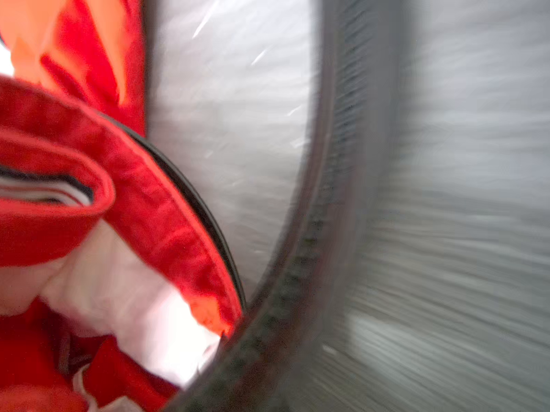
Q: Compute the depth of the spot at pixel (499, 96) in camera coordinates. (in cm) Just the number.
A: 7.3
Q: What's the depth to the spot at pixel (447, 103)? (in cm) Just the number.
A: 7.9
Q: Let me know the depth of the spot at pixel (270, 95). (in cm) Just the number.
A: 11.7
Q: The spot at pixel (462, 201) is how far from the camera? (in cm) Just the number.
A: 7.6
